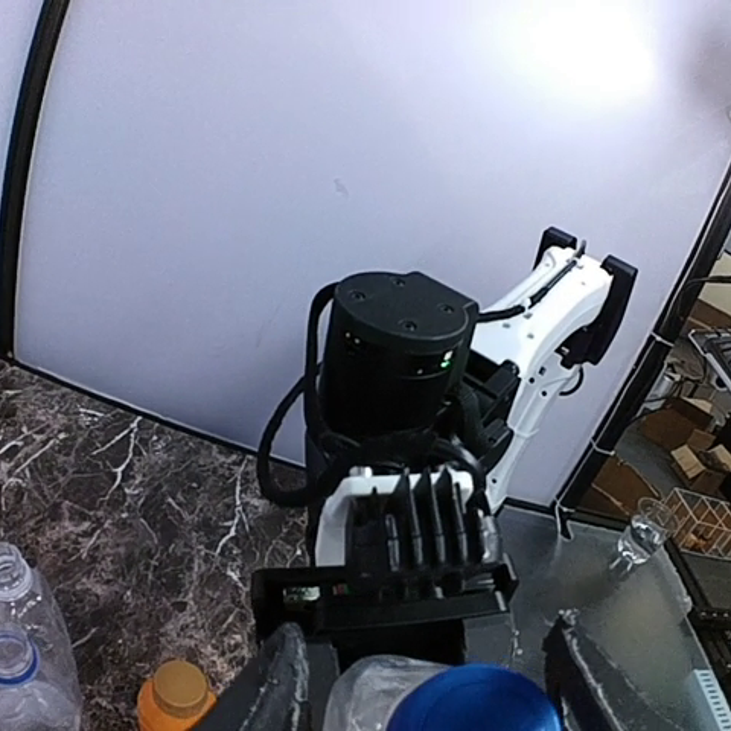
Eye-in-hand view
Prompt: After a 180-degree roll of the camera about its lens axis, is the blue cap at (x=471, y=696) pictured to the right or left of the labelled bottle at (x=22, y=693)?
Response: left

Prompt: A curtain drawn sideways across the camera's view hides the orange bottle at (x=177, y=696) sooner than the labelled bottle at (x=22, y=693). Was it drawn from the right or left?
Response: right

Prompt: From the viewpoint of someone standing in front of the camera but facing away from the lens, on which side, left or right, does the orange bottle at (x=177, y=696) sit relative to the blue cap at (x=471, y=696)?
Response: left

